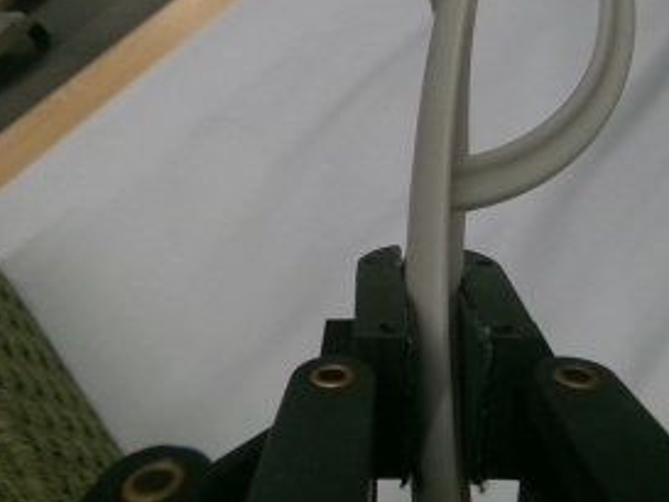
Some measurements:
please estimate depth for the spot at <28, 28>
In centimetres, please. 165.0 cm.
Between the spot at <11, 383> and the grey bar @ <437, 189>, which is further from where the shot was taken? The spot at <11, 383>.
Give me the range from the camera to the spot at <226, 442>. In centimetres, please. 25.4 cm.
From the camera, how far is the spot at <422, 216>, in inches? 3.7 in.
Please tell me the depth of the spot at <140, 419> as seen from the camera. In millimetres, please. 273 mm.
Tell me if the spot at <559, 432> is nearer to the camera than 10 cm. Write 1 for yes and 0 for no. 1
